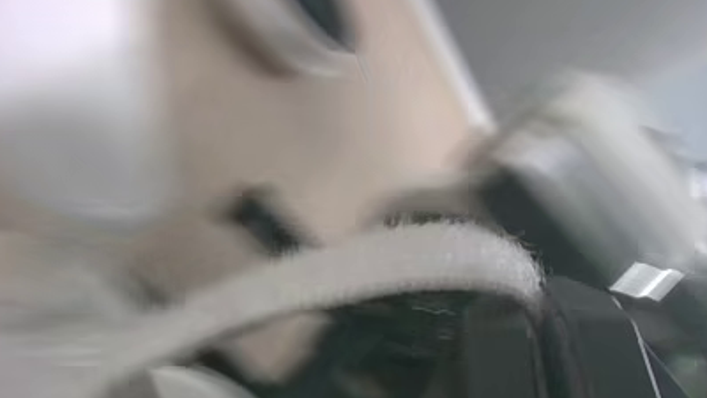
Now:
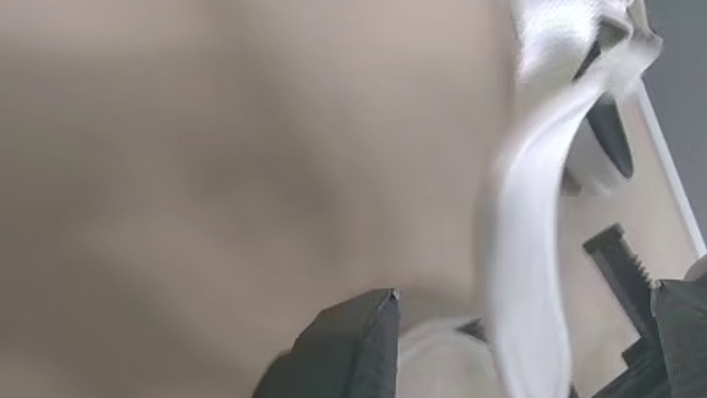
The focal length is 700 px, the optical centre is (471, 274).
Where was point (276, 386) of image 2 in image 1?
on the gripper
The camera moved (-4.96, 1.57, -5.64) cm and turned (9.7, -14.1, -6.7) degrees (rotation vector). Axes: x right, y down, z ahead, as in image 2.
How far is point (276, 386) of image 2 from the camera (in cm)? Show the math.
Same point in image 1: it moves with the camera, so can't triangulate
Depth ≈ 7.3 cm
